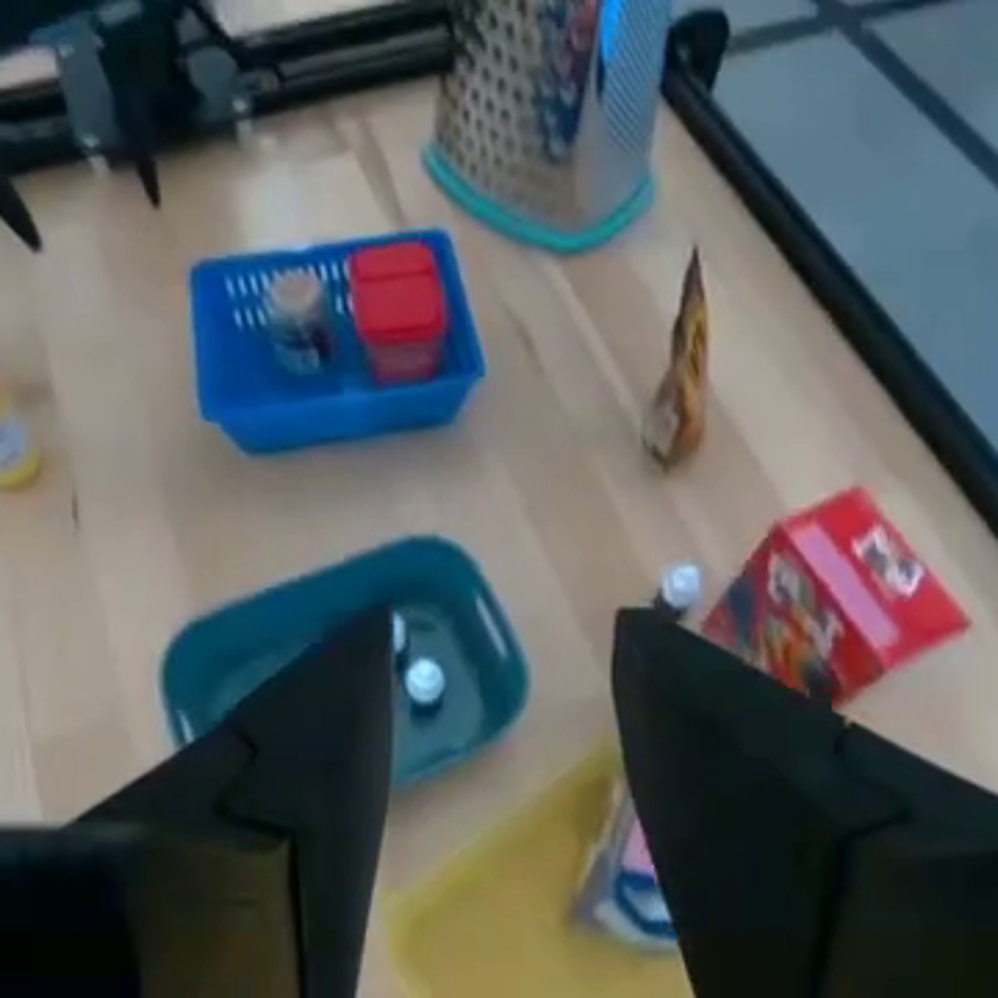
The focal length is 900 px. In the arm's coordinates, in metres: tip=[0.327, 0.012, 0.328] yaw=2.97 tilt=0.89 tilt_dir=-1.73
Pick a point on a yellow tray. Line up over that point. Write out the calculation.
Yellow tray: at (483, 938)
Where the gripper would land: (468, 920)
Error right in the image ~ 0.007 m
Error up in the image ~ -0.007 m
Image right, in the arm's axes = (cos(yaw), sin(yaw)) = (cos(2.97), sin(2.97)) = (-0.985, 0.171)
Image up, in the arm's axes = (-sin(yaw), cos(yaw)) = (-0.171, -0.985)
Move = error right * image right + error up * image up = 0.007 * (-0.985, 0.171) + (-0.007) * (-0.171, -0.985) = (-0.006, 0.008) m
Target = tip + move = (0.327, 0.012) + (-0.006, 0.008) = (0.321, 0.020) m
Distance to move = sqrt((-0.006)**2 + 0.008**2) = 0.010 m
Lined up before the move (within 0.02 m)? 0.010 < 0.02, so yes
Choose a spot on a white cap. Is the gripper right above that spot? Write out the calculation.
White cap: at (422, 680)
Where the gripper would land: (468, 920)
Error right in the image ~ -0.019 m
Error up in the image ~ 0.099 m
Image right, in the arm's axes = (cos(yaw), sin(yaw)) = (cos(2.97), sin(2.97)) = (-0.985, 0.171)
Image up, in the arm's axes = (-sin(yaw), cos(yaw)) = (-0.171, -0.985)
Move = error right * image right + error up * image up = -0.019 * (-0.985, 0.171) + 0.099 * (-0.171, -0.985) = (0.002, -0.101) m
Target = tip + move = (0.327, 0.012) + (0.002, -0.101) = (0.329, -0.089) m
Distance to move = sqrt(0.002**2 + (-0.101)**2) = 0.101 m
Lined up (within 0.02 m)? 0.101 >= 0.02, so no
